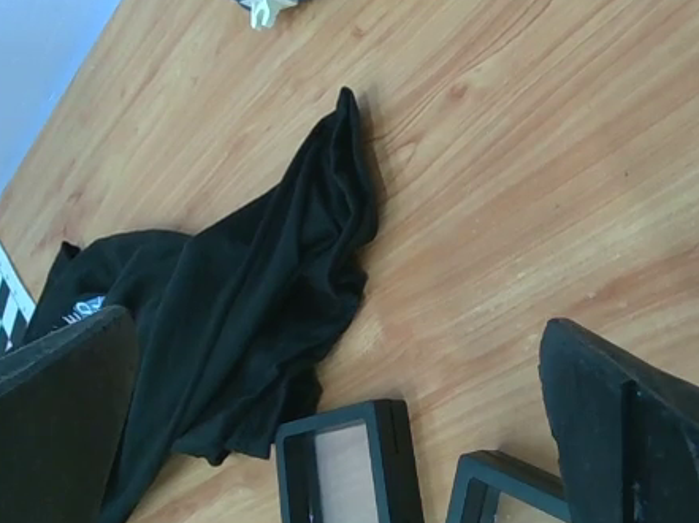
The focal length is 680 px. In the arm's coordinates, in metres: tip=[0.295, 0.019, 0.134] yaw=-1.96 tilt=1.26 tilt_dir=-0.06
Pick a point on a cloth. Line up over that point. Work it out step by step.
Cloth: pixel (241, 293)
Going straight down, the gripper lands at: (606, 353)
Error right in the picture: about -0.165 m
Error up in the picture: about 0.037 m
Picture right, in the arm's axes = (cos(yaw), sin(yaw)) = (cos(-1.96), sin(-1.96)) = (-0.379, -0.925)
Picture up, in the arm's axes = (-sin(yaw), cos(yaw)) = (0.925, -0.379)
Move = error right * picture right + error up * picture up = -0.165 * (-0.379, -0.925) + 0.037 * (0.925, -0.379) = (0.097, 0.139) m
Goal = tip + move = (0.295, 0.019) + (0.097, 0.139) = (0.392, 0.158) m
Distance to move = sqrt(0.097^2 + 0.139^2) = 0.169 m
Lined up already (within 0.02 m)? 0.169 >= 0.02, so no
